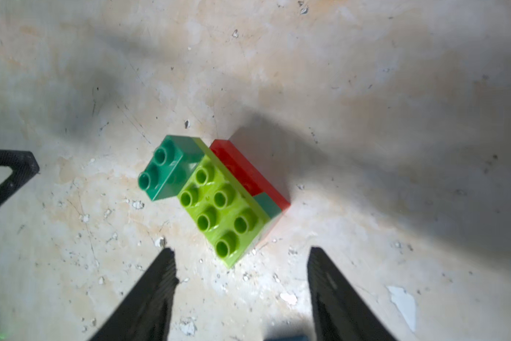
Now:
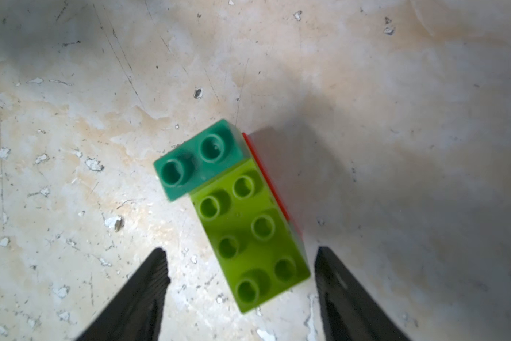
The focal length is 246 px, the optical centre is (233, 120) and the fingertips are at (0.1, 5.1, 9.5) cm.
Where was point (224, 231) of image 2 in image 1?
[199, 212]
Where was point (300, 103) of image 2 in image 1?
[257, 98]
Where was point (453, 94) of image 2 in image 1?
[373, 34]
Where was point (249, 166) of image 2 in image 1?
[205, 160]
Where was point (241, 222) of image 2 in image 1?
[207, 202]
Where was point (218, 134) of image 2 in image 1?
[164, 145]
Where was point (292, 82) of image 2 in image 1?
[246, 85]
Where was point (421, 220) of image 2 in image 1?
[384, 153]
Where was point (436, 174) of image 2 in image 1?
[382, 107]
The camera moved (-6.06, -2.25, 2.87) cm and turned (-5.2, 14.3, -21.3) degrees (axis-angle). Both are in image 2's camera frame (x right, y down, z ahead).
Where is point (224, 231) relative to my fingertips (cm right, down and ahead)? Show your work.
Same point in image 1: (199, 212)
Lens distortion: small
With the camera's turn undone = (199, 212) rotated by (5.2, -14.3, 21.3) degrees = (106, 163)
Shift in x = 106 − 224 = -118 px
Pixels from centre = 106 − 233 = -127 px
Depth = (focal length × move right − pixels from centre × move ahead) ÷ shift = (246 × (-6.06) − (-127) × 2.87) ÷ (-118) = (-1490.76 − (-364.49)) ÷ (-118) = -1126.27 ÷ (-118) = 9.5 cm
Right of the camera ≈ -0.4 cm
Down from the camera ≈ 4.0 cm
From the fingertips = (right, down, depth) − fingertips = (-0.4, 4.0, 9.5) − (0.1, 5.1, 9.5) = (-0.5, -1.1, 0.0) cm
Between the fingers? maybe
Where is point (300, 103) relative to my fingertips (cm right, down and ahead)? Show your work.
Same point in image 1: (257, 98)
Lens distortion: small
With the camera's turn undone = (257, 98) rotated by (5.2, -14.3, 21.3) degrees = (207, 75)
Shift in x = 207 − 300 = -93 px
Pixels from centre = 207 − 233 = -26 px
Depth = (focal length × move right − pixels from centre × move ahead) ÷ shift = (246 × (-6.06) − (-26) × 2.87) ÷ (-93) = (-1490.76 − (-74.62)) ÷ (-93) = -1416.14 ÷ (-93) = 15.2 cm
Right of the camera = (x − centre x) × depth ÷ focal length = (300 − 233) × 15.2 ÷ 246 = 4.1 cm
Down from the camera = (y − centre y) × depth ÷ focal length = (103 − 120) × 15.2 ÷ 246 = -1.1 cm
From the fingertips = (right, down, depth) − fingertips = (4.1, -1.1, 15.2) − (0.1, 5.1, 9.5) = (4.0, -6.2, 5.7) cm
Between the fingers? no
